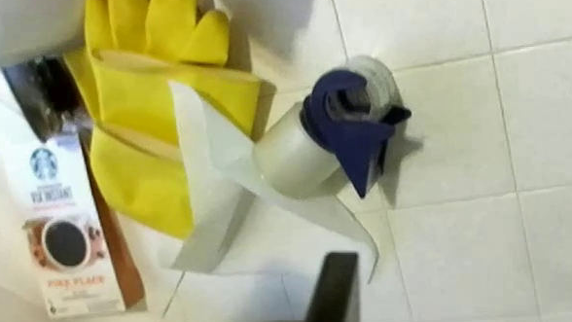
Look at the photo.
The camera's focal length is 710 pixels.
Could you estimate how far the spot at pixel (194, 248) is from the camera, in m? It's roughly 0.593 meters from the lens.
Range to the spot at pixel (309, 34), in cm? 54.9 centimeters or so.
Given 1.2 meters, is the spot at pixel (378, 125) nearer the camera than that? yes
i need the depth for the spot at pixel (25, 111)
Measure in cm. The depth is 59.1 centimeters.
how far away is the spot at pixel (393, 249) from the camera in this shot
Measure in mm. 582 millimeters, roughly.
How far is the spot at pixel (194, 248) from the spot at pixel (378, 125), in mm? I get 193 millimeters.
